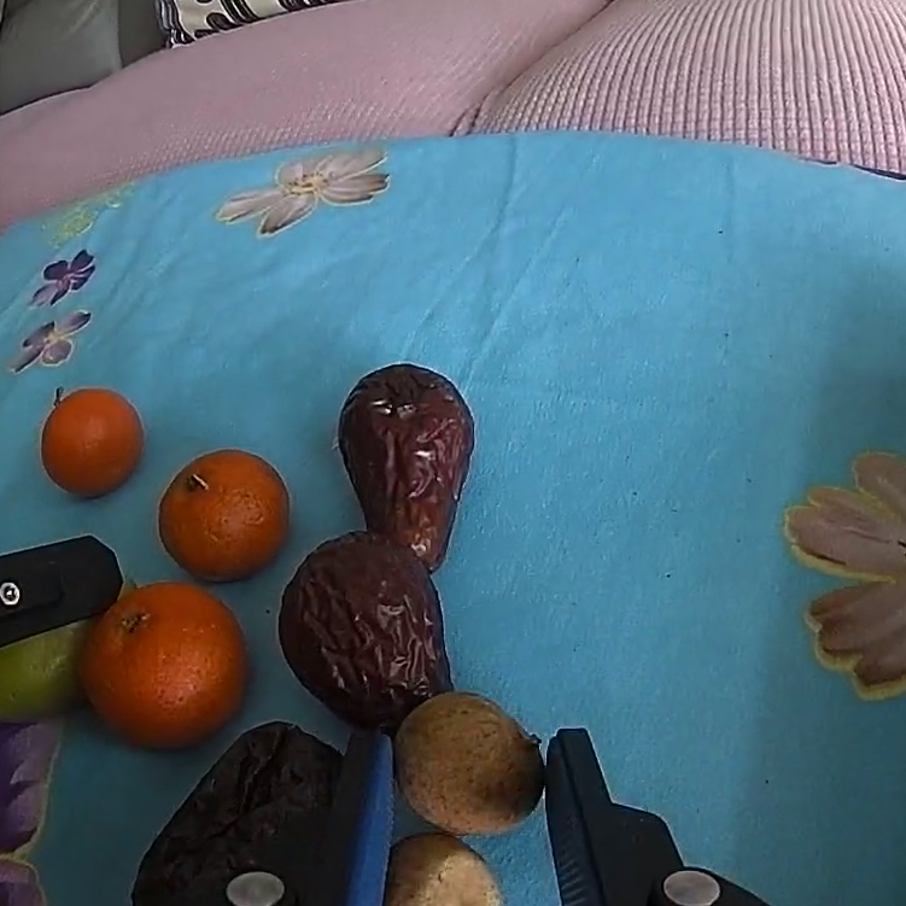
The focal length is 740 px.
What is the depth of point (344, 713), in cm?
14.7
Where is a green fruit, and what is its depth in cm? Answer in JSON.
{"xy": [25, 682], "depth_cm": 15.9}
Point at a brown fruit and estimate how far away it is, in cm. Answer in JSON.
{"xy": [407, 421], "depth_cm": 17.7}
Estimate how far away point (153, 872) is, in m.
0.119
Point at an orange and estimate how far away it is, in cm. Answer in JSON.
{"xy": [165, 666], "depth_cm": 14.8}
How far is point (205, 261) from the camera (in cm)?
29.8
